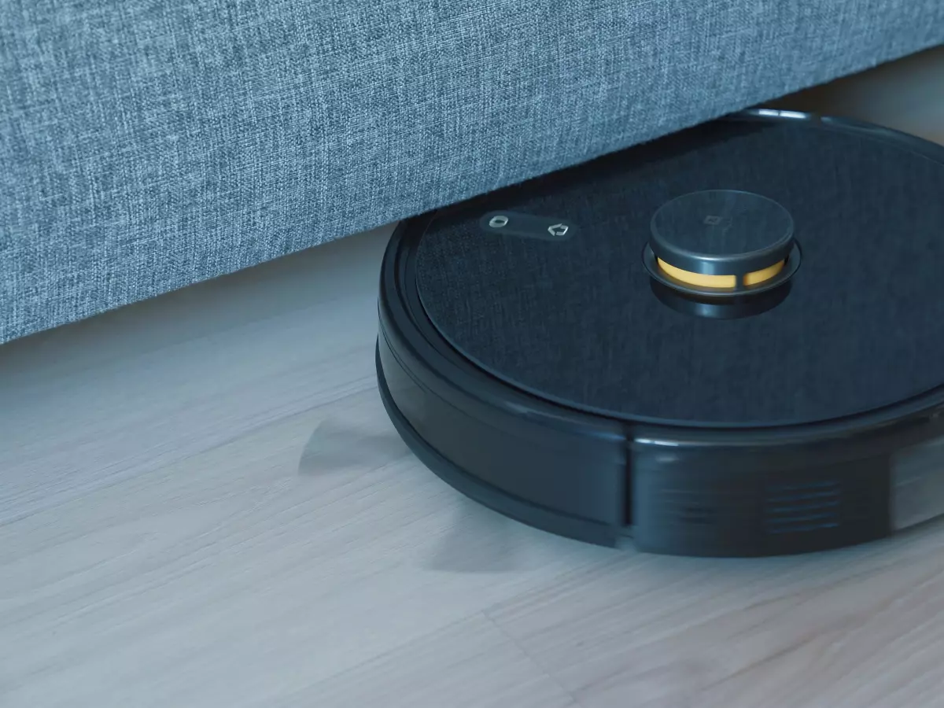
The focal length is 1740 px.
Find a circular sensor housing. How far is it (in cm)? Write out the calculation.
Pixel: (721, 242)
Endpoints: (650, 242), (794, 245)
Size in the image = √((794 − 650)² + (245 − 242)²) = 144 px
Physical size ≈ 7.9 cm
Depth = focal length × physical size / size in the image = 1740 × 7.9 / 144 = 95.5 cm
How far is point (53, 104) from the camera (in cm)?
91.4
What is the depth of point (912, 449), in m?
0.855
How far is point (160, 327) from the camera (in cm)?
113.6
